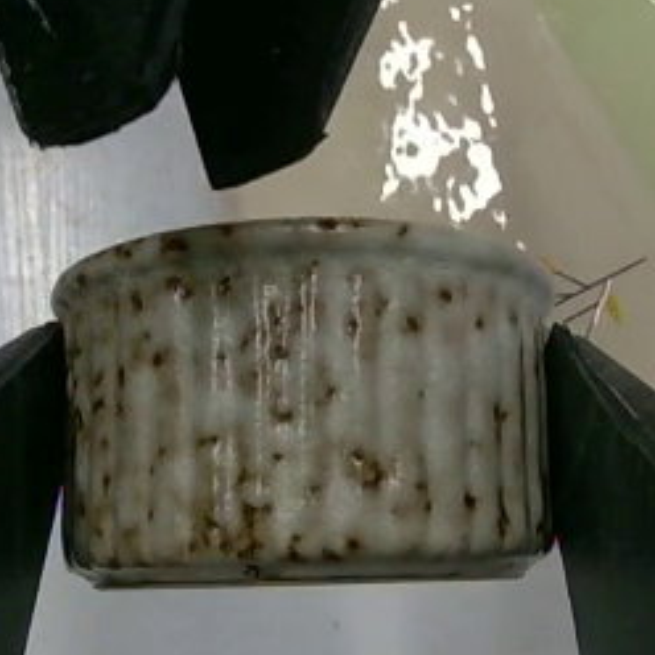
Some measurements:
From the image, the width of the small speckled bowl is estimated at 4.0 cm.
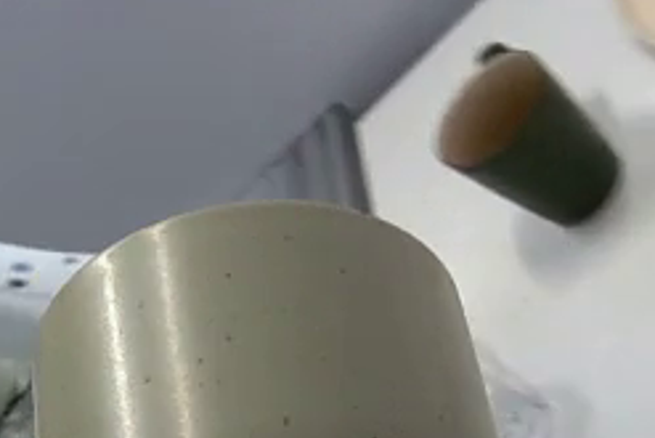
From the image, the width of the brown cup at pixel <515, 131> is estimated at 5.9 cm.
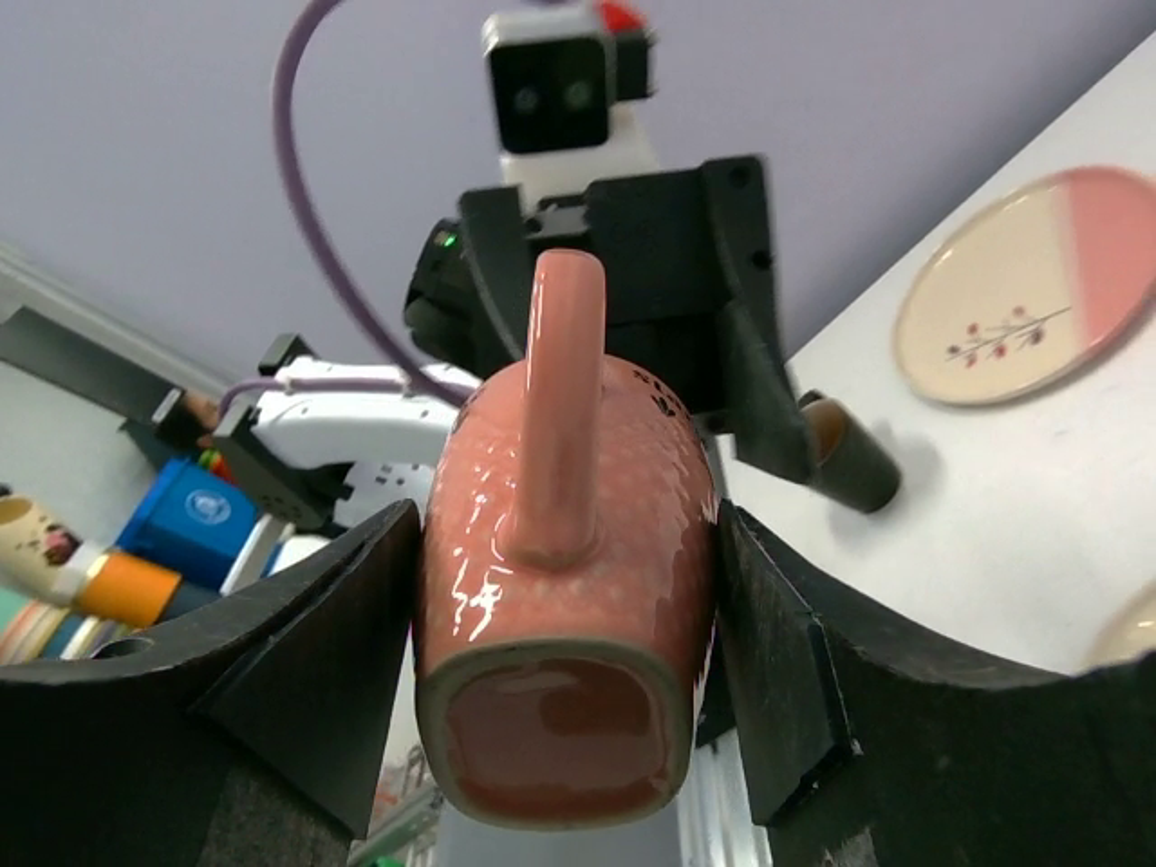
From the image, the width of the cup at pixel <564, 622> is estimated at 5.2 cm.
